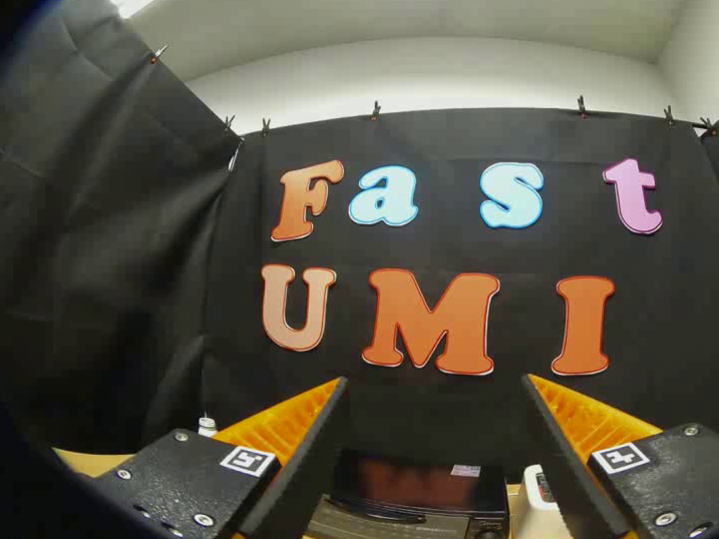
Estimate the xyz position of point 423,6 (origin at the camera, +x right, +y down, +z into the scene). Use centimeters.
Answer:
(37.5, -277.5, 203.9)

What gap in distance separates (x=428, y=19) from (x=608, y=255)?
3113 mm

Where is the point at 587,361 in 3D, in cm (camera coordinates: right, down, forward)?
(52.4, 27.0, 61.9)

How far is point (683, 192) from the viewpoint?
606mm

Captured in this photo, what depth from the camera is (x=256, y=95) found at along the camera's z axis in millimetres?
2893

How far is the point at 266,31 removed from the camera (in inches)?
99.23

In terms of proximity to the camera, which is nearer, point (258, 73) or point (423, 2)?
point (423, 2)

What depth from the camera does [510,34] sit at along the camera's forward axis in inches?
84.81

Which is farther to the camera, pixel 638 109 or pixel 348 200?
pixel 638 109

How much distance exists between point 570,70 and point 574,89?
33.8cm

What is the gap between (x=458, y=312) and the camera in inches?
30.83

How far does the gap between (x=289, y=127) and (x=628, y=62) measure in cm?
342.8

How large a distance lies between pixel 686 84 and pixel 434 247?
3208mm

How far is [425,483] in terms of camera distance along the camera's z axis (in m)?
0.609

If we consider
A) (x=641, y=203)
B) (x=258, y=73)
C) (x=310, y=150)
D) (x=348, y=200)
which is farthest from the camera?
(x=258, y=73)

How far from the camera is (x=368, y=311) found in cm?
88.5

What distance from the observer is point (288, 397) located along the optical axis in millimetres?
924

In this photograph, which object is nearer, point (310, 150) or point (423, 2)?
point (310, 150)

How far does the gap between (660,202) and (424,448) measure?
1.042m

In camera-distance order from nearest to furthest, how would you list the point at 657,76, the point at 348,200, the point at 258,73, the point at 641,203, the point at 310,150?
the point at 641,203 < the point at 348,200 < the point at 310,150 < the point at 657,76 < the point at 258,73

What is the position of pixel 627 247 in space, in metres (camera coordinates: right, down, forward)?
(0.696, -0.054, 0.653)

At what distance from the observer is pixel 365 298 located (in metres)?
0.900

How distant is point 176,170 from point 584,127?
1.498 metres
